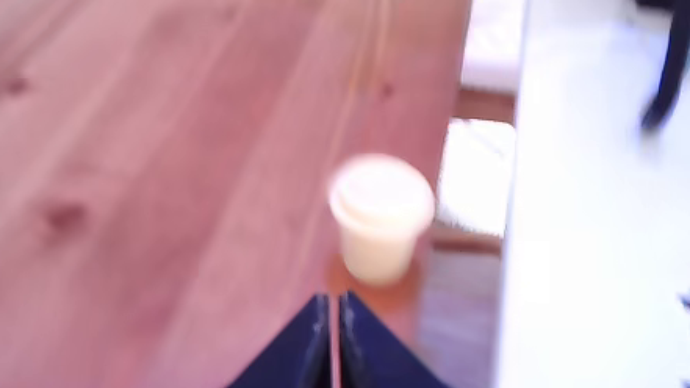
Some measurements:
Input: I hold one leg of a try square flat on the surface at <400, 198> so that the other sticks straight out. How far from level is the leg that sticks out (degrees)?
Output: 86 degrees
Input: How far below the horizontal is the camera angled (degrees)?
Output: 46 degrees
